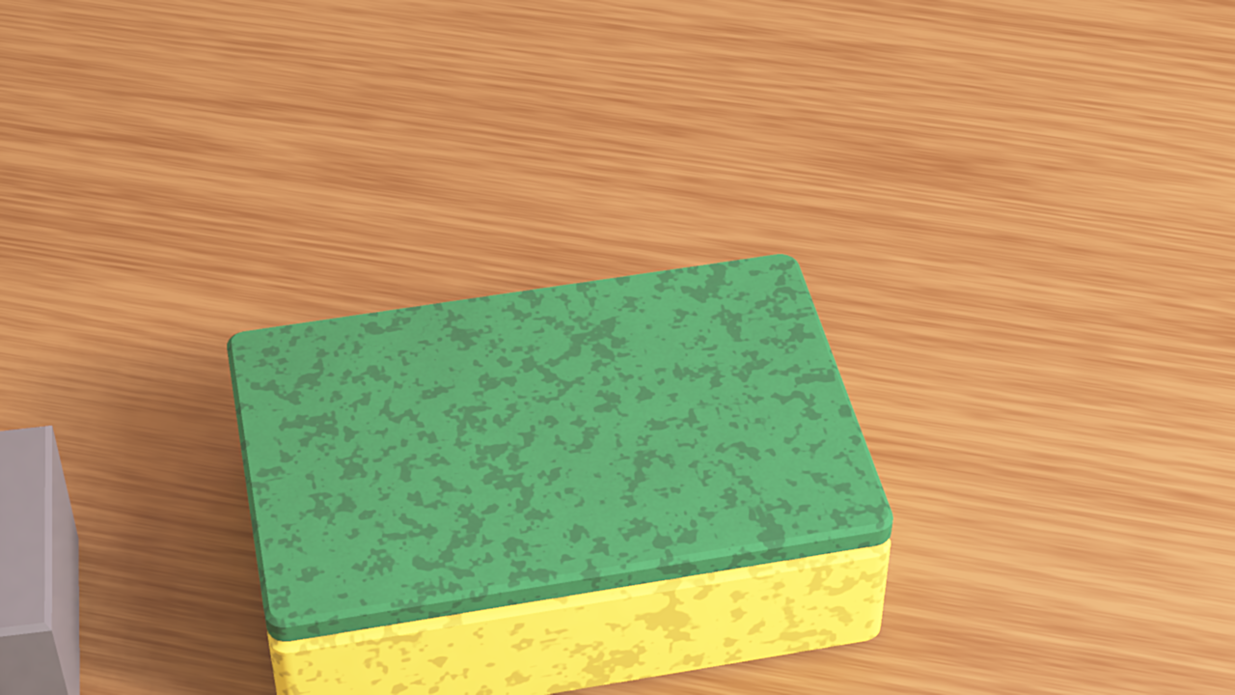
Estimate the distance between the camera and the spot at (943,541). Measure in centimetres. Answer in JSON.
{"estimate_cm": 48.3}

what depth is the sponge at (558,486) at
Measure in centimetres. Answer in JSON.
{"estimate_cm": 44.7}

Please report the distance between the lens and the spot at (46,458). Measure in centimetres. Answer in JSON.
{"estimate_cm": 45.2}

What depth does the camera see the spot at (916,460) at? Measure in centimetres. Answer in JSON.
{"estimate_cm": 49.7}

